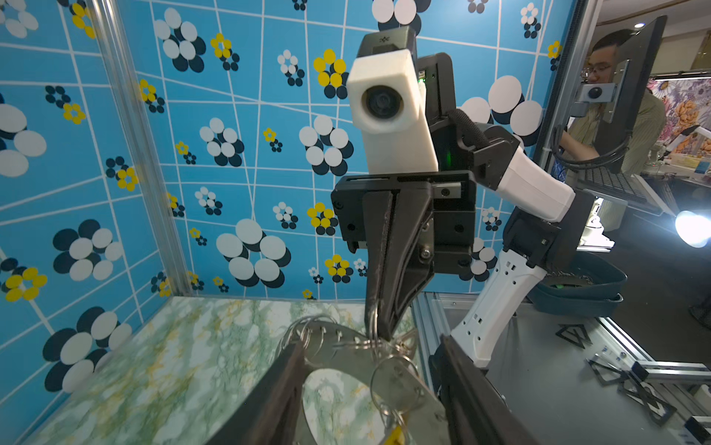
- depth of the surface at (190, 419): 0.465 m.
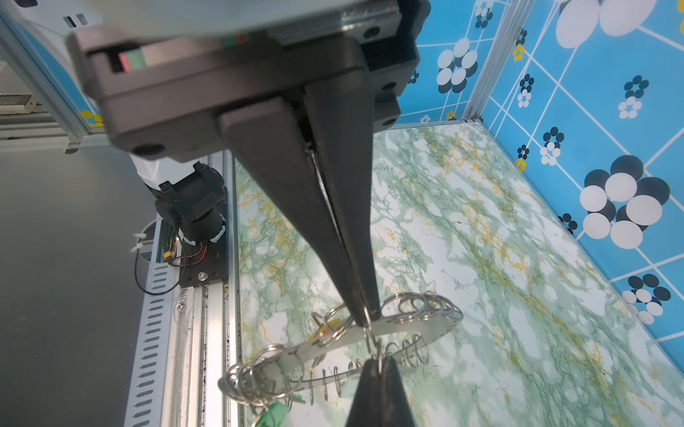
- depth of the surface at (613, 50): 0.482 m.
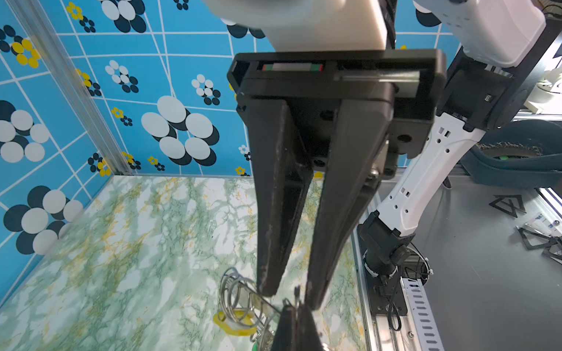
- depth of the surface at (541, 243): 0.544 m.
